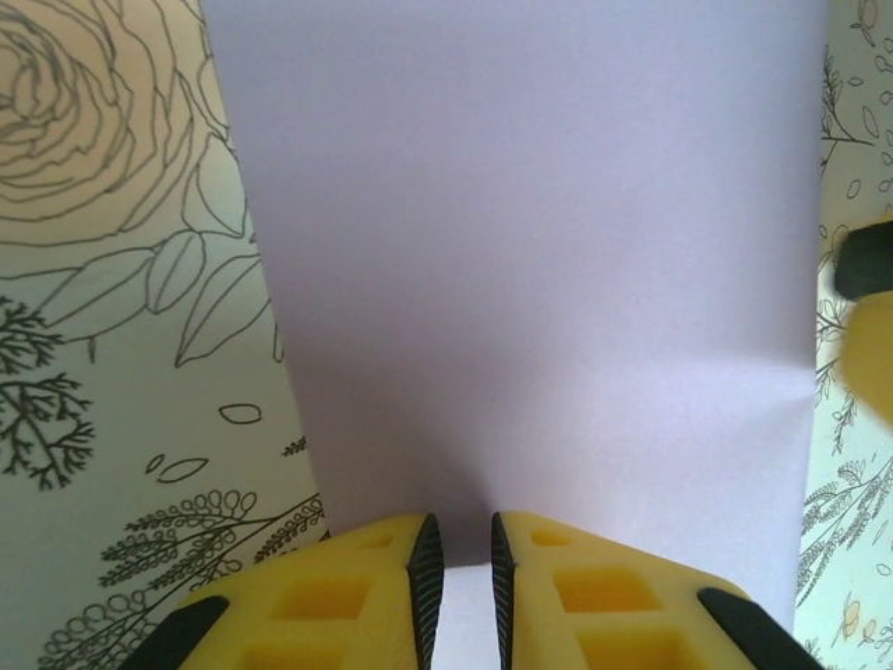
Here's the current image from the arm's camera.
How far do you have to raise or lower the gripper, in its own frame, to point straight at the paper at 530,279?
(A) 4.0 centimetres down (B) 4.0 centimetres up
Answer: (B)
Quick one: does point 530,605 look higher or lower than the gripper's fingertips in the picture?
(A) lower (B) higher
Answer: (A)
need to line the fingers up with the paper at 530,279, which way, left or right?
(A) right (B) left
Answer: (A)
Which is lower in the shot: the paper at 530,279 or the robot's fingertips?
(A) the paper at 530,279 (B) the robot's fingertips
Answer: (B)
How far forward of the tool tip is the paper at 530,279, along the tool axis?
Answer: 1.9 centimetres.
